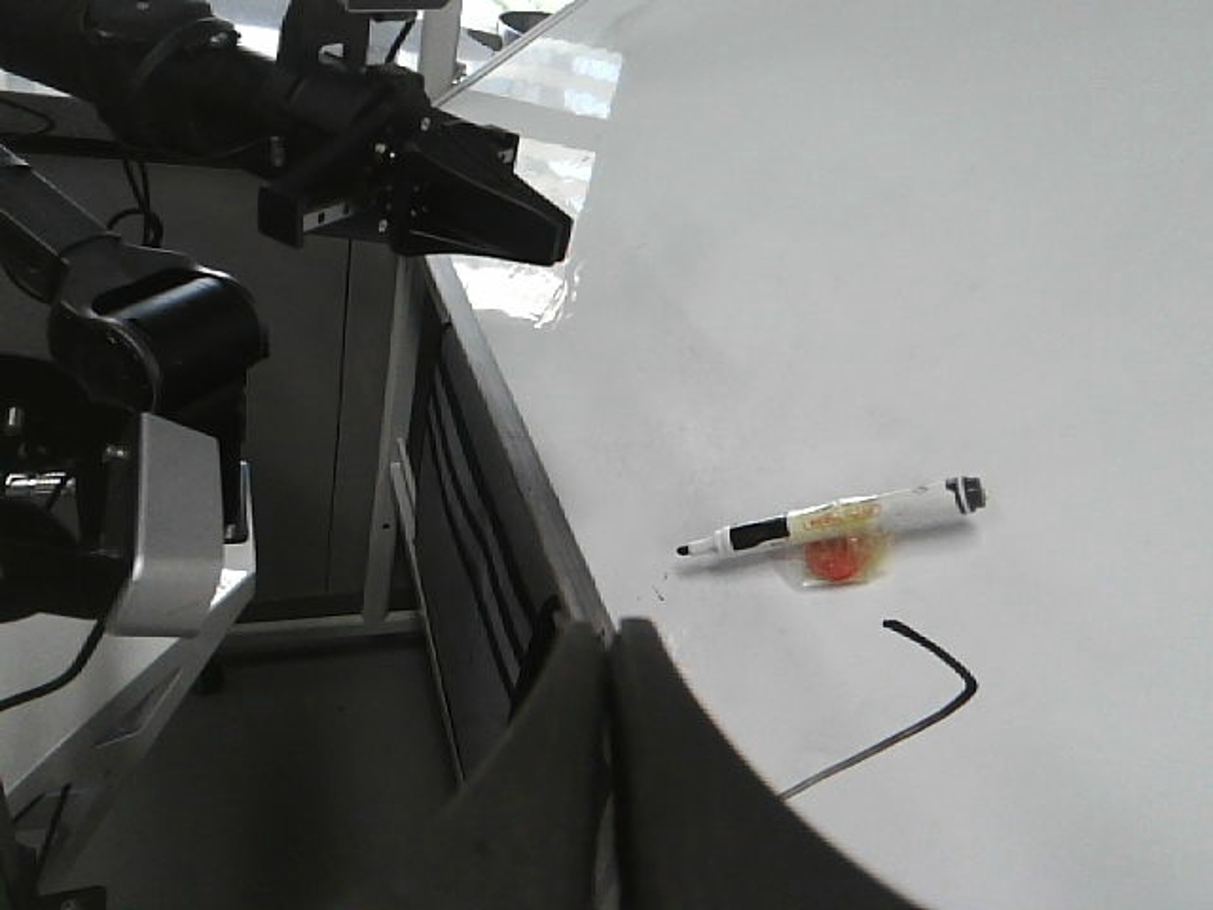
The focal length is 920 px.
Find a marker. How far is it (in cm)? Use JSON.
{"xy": [923, 507], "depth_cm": 39.7}
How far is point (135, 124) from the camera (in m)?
0.391
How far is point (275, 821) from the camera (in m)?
1.193
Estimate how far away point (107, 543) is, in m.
0.245
